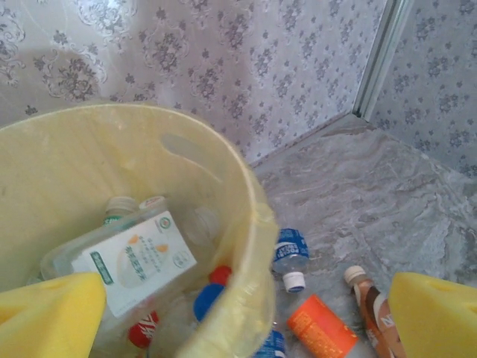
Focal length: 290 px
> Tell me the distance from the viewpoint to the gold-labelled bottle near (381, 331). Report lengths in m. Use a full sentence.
The depth of the gold-labelled bottle near (381, 331) is 0.375 meters.
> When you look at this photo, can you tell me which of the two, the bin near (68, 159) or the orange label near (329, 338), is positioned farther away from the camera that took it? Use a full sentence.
Looking at the bin near (68, 159) and the orange label near (329, 338), the one further back is the orange label.
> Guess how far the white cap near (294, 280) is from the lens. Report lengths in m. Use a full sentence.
The depth of the white cap near (294, 280) is 0.427 meters.
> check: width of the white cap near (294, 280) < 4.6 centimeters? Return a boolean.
True
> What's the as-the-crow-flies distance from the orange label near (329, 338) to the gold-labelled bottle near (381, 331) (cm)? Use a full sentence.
A string stretched from the orange label near (329, 338) to the gold-labelled bottle near (381, 331) would measure 7.4 centimeters.
